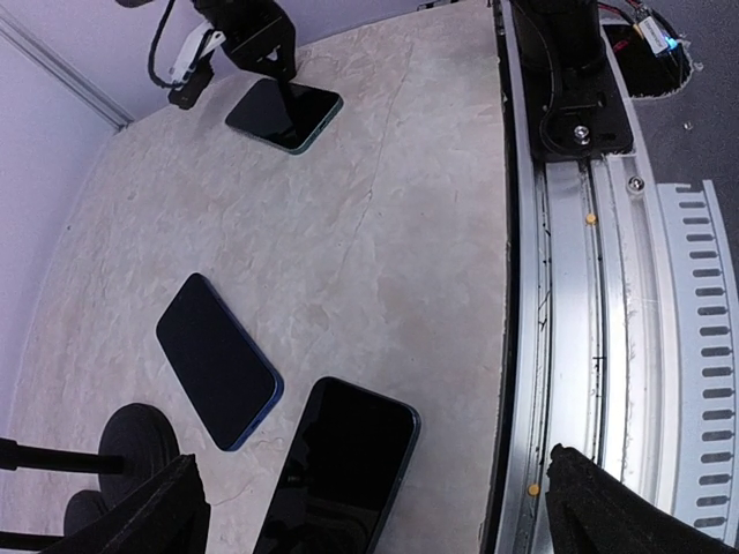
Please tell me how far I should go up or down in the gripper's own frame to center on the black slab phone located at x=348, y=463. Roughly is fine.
For the arm to point straight at the black slab phone located at x=348, y=463, its up/down shift in the gripper's own frame is 10 cm down.
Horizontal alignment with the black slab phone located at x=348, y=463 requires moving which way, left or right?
Left.
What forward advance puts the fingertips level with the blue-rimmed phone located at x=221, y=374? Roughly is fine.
About 16 cm along the axis.
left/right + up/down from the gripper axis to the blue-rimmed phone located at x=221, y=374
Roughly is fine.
It's 11 cm to the left and 10 cm down in the gripper's frame.
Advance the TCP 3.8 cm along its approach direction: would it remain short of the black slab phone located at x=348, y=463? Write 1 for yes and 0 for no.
1
